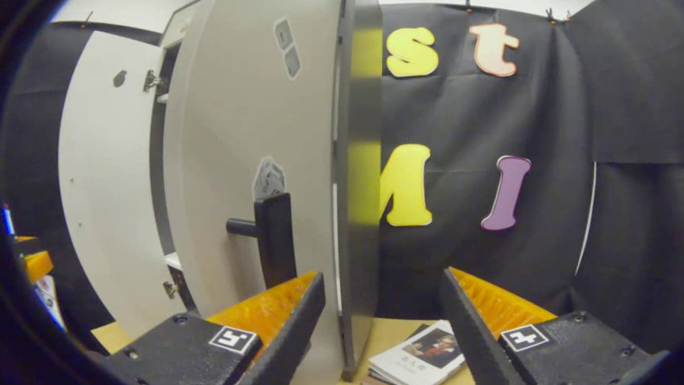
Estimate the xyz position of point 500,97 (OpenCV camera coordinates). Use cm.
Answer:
(47.1, -32.3, 60.5)

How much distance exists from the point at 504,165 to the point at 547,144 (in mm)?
180

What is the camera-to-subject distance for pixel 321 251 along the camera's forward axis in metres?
0.276

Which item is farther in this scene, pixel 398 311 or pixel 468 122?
pixel 398 311

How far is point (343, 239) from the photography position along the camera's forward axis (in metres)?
0.309

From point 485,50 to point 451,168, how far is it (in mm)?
460

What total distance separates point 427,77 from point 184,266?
790 mm

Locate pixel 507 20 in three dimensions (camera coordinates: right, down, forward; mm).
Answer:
(544, -668, 530)

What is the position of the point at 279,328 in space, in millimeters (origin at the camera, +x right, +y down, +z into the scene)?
(-28, 65, 90)

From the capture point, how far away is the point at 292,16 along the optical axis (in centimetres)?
16.3

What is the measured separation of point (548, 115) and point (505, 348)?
2.753ft

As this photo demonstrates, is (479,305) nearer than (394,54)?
Yes

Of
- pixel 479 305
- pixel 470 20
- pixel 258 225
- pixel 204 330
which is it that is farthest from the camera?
pixel 470 20

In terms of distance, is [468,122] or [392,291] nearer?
[468,122]

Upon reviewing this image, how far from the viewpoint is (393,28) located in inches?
26.33

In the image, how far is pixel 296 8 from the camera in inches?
6.45

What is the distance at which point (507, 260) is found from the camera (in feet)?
2.248

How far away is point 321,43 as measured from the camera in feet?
0.747

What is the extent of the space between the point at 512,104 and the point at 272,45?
29.16 inches

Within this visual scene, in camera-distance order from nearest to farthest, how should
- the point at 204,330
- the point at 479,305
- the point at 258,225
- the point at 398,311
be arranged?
the point at 204,330
the point at 479,305
the point at 258,225
the point at 398,311

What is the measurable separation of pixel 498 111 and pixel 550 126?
194 mm

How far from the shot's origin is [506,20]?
1.742 ft

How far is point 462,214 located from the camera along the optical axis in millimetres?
704
